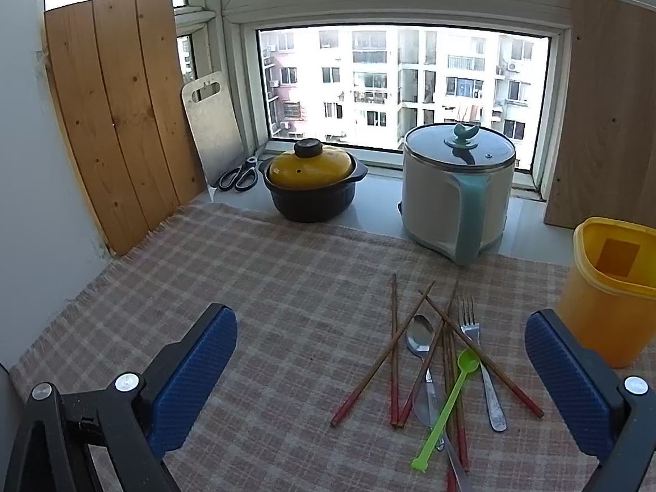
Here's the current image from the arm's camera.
<question>Give me the longest visible dimension of the yellow lid at <314, 165>. Roughly is fine. Write numbers in words.</question>
<answer>fourteen centimetres</answer>
<question>In this image, which is closer: the green plastic spoon at <468, 362> or the teal handle at <472, 186>?</question>
<answer>the green plastic spoon</answer>
<question>Would you say the yellow lid at <314, 165> or the fork at <466, 306> is farther from the camera?</question>
<answer>the yellow lid</answer>
